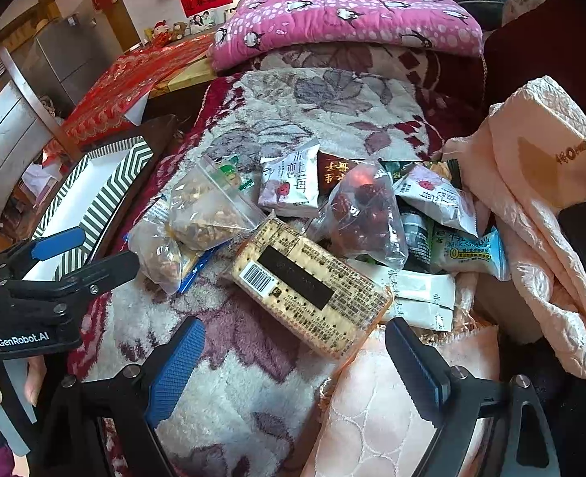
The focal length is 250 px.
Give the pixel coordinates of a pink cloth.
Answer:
(543, 197)

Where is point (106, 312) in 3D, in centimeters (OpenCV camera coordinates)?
(-21.1, 8.1, 21.6)

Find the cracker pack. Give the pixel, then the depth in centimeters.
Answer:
(311, 287), 16.1 centimeters

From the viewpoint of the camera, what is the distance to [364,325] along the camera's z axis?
141mm

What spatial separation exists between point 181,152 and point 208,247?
9.24 inches

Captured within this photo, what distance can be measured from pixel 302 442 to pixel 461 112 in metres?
0.472

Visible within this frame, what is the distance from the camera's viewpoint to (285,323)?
0.158 meters

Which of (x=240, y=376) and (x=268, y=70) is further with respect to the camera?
(x=268, y=70)

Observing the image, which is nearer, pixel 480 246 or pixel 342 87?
pixel 480 246

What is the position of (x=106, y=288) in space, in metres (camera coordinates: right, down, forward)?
(-0.101, 0.026, 0.106)

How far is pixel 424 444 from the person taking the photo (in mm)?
100

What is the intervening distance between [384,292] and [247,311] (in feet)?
0.341

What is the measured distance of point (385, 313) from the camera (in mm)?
163

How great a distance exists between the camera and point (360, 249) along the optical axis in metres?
0.156

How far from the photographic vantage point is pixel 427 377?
0.215ft

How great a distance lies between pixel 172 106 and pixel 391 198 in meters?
0.714

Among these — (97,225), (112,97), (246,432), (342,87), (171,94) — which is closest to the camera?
(246,432)

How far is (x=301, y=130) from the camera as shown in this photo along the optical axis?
30.4cm

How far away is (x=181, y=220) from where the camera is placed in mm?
175
